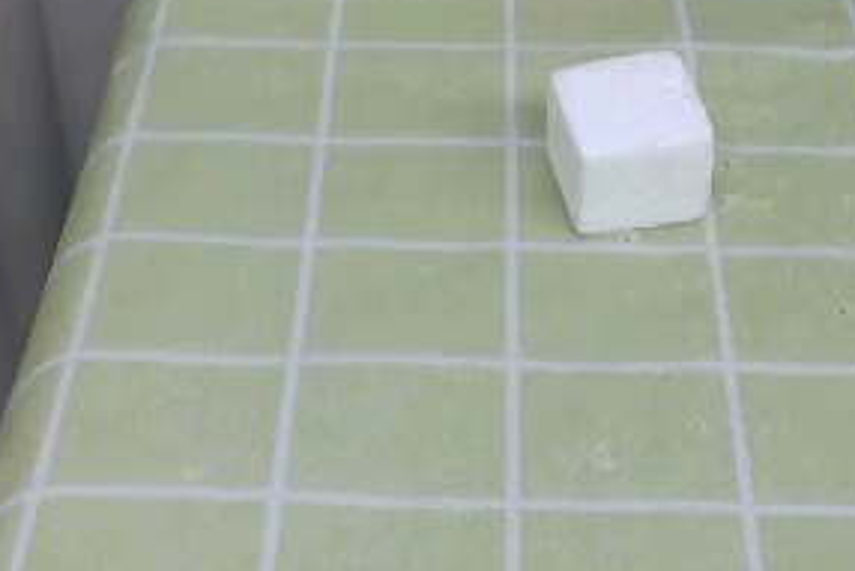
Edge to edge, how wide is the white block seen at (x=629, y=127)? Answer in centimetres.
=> 4.0 centimetres
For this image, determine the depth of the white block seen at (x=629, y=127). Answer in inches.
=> 16.5 inches
